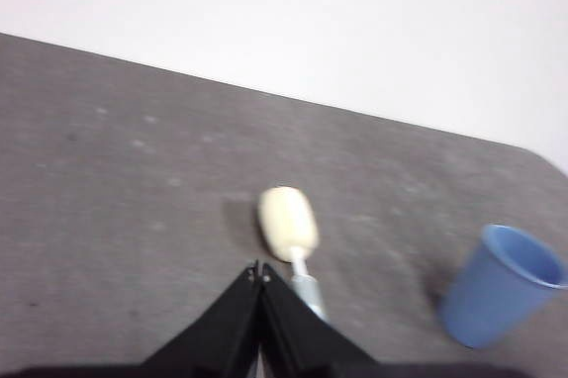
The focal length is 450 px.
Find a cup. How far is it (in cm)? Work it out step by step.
Pixel: (501, 285)
Edges: (441, 320), (543, 244)
Apparent size = √((543 - 441)² + (320 - 244)²) = 127 px
Physical size ≈ 12.3 cm
Distance from the camera = focal length · physical size / apparent size = 450 · 12.3 / 127 = 43.6 cm
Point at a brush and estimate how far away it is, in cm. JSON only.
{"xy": [290, 228], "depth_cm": 44.6}
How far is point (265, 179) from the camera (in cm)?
58.2
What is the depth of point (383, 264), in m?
0.513
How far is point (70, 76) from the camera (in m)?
0.635
